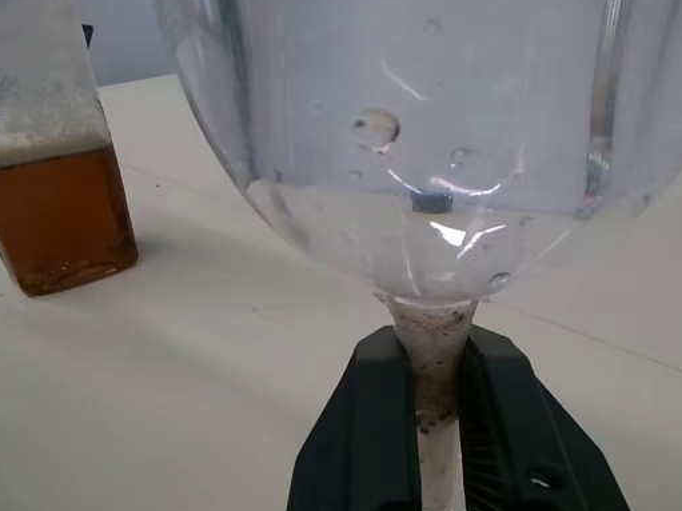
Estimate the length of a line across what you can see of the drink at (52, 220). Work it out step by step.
Physical span ≈ 6.2 cm
Opposite edges: (39, 160), (67, 286)
Span in the image = √((67 − 39)² + (286 − 160)²) = 129 px
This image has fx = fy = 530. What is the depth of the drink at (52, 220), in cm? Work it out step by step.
Depth = focal length × physical span ÷ span in the image = 530 × 6.2 ÷ 129 = 25.5 cm
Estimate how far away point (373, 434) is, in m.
0.066
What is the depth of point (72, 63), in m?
0.228
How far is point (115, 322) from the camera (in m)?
0.243
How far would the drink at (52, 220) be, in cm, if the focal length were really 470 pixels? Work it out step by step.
Depth = focal length × physical span ÷ span in the image = 470 × 6.2 ÷ 129 = 22.6 cm
